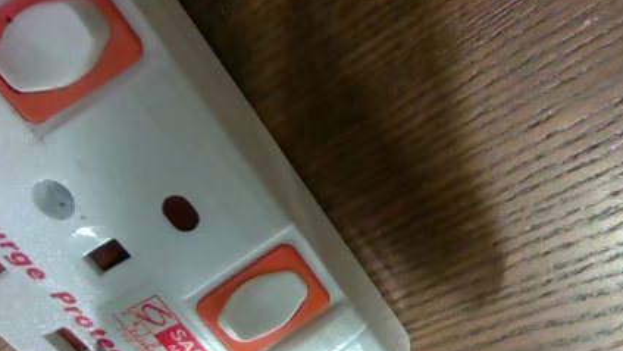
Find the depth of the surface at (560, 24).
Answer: 8.5 centimetres.
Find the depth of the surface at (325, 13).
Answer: 8.9 centimetres.
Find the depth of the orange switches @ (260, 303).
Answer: 8.8 centimetres.
